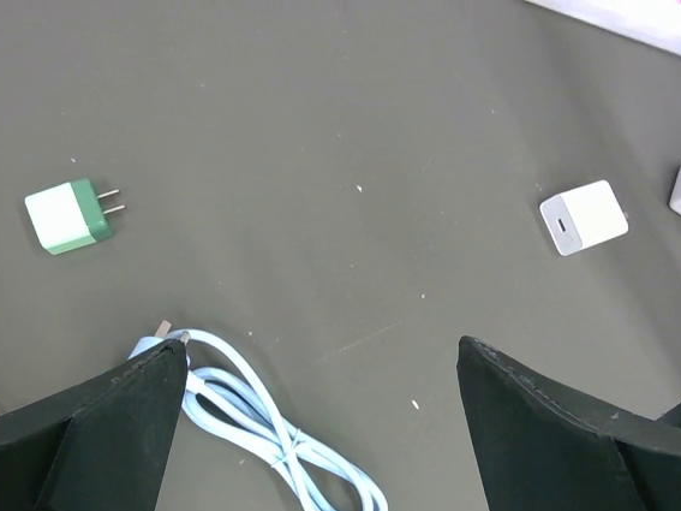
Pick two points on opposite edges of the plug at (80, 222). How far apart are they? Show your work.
True size: about 4.4 cm
Edges: (67, 183), (88, 244)
Size in the image = sqrt((88 - 67)^2 + (244 - 183)^2) = 65 px
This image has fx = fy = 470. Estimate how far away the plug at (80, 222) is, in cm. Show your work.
Distance = focal length * true size / size in the image = 470 * 4.4 / 65 = 31.8 cm
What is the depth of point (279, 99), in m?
0.405
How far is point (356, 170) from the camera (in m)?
0.408
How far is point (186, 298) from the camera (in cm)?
35.3
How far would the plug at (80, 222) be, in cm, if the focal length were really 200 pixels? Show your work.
Distance = focal length * true size / size in the image = 200 * 4.4 / 65 = 13.5 cm
